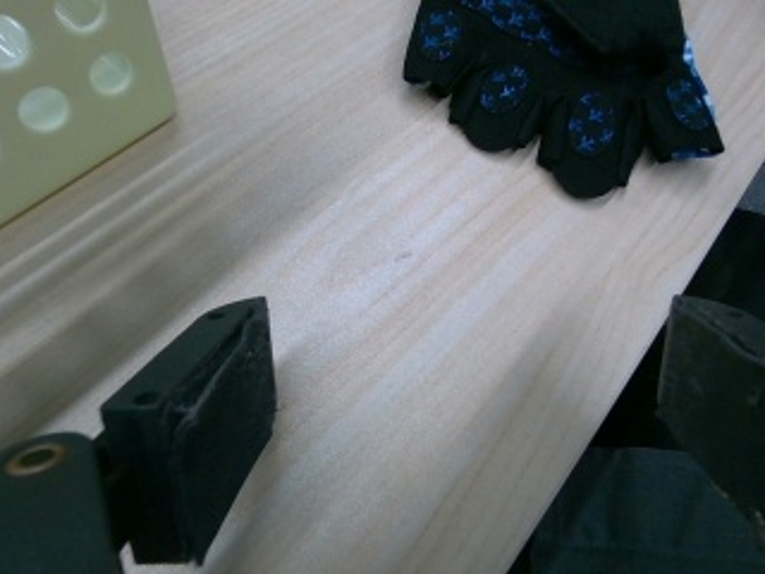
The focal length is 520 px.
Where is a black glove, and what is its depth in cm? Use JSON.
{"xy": [567, 82], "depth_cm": 14.9}
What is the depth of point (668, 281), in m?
0.132
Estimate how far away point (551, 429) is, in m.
0.110
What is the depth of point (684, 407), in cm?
8.7
